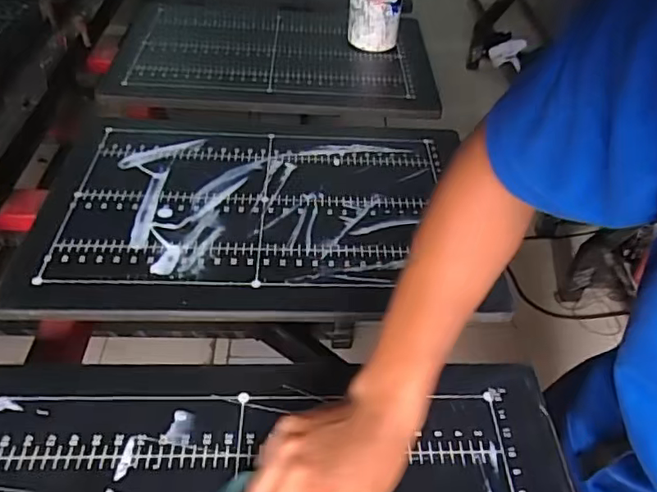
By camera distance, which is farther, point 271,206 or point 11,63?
point 11,63

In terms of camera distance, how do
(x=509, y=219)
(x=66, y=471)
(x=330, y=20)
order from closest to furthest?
(x=509, y=219), (x=66, y=471), (x=330, y=20)

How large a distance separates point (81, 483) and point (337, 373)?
25.4cm

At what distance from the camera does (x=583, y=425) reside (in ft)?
1.83

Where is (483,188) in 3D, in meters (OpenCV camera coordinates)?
(0.120, -0.045, 0.434)

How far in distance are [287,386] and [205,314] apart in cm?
14.4

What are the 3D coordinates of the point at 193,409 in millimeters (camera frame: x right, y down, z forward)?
(-133, 161, 561)

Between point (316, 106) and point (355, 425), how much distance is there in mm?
739

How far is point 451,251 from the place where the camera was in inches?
17.05

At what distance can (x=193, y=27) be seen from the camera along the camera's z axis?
124.7cm

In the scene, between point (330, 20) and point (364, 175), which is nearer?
point (364, 175)

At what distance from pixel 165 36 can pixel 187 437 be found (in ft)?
3.07

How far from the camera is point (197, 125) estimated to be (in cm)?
94.2

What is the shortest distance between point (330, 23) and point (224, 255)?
2.518 ft

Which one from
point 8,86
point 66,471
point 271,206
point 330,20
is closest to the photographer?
point 66,471

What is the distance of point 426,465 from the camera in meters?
0.53

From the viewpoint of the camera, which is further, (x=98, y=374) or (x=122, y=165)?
(x=122, y=165)

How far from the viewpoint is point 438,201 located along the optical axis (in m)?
0.44

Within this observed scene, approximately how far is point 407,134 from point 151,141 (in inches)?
16.42

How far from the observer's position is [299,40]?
1218 millimetres

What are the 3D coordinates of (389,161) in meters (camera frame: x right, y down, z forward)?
(0.096, -0.134, 0.891)

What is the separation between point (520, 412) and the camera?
56.5cm

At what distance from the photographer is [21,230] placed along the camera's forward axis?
807 mm
